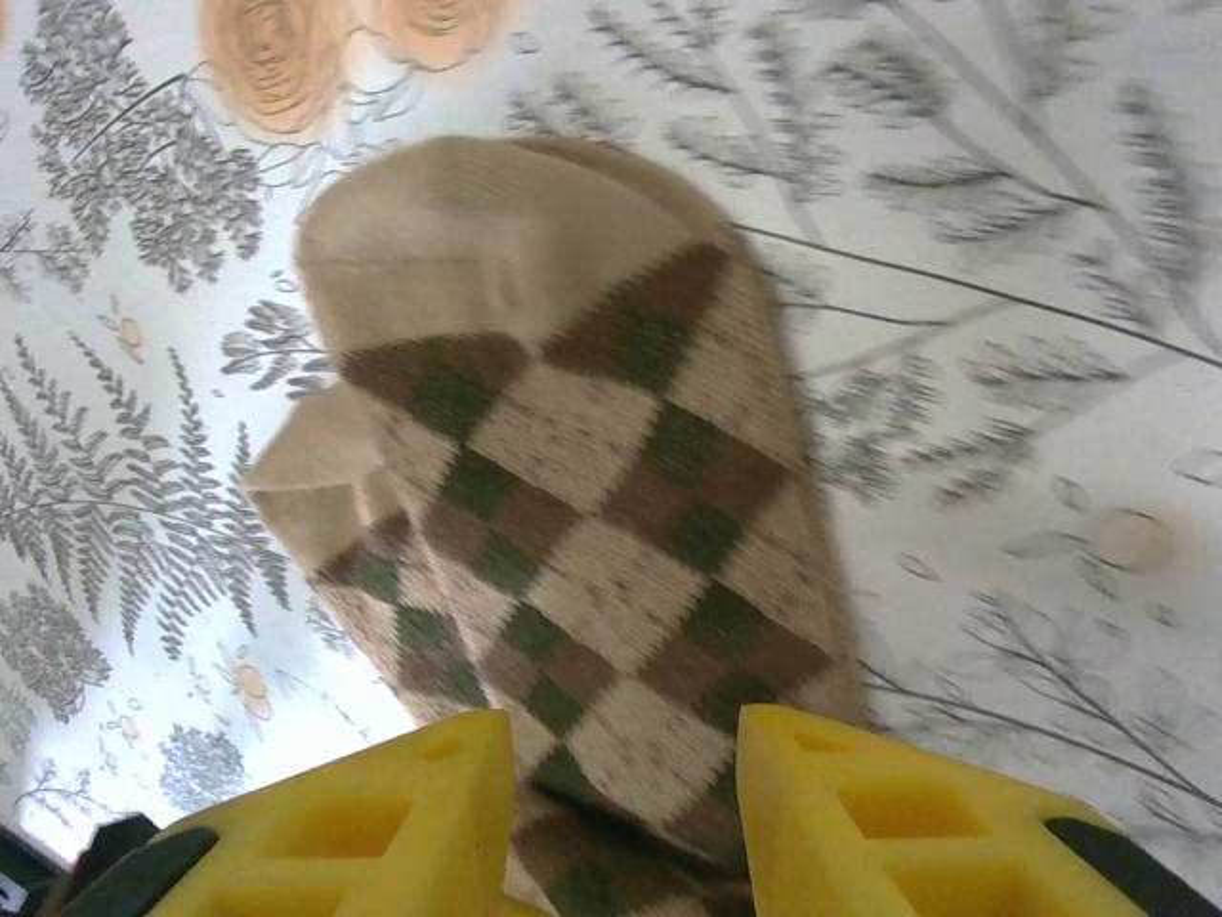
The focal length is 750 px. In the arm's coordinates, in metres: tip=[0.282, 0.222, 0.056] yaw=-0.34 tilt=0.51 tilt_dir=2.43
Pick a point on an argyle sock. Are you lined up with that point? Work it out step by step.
Argyle sock: pixel (592, 497)
Spot straight below the gripper: (728, 615)
Gap right in the image ≈ -0.024 m
Gap up in the image ≈ 0.019 m
Image right, in the arm's axes = (cos(yaw), sin(yaw)) = (cos(-0.34), sin(-0.34)) = (0.943, -0.333)
Image up, in the arm's axes = (-sin(yaw), cos(yaw)) = (0.333, 0.943)
Move = gap right × image right + gap up × image up = -0.024 × (0.943, -0.333) + 0.019 × (0.333, 0.943) = (-0.016, 0.026) m
Target = tip + move = (0.282, 0.222) + (-0.016, 0.026) = (0.266, 0.248) m
Distance to move = √((-0.016)² + 0.026²) = 0.031 m
Lined up (within 0.02 m)? 0.031 ≥ 0.02, so no
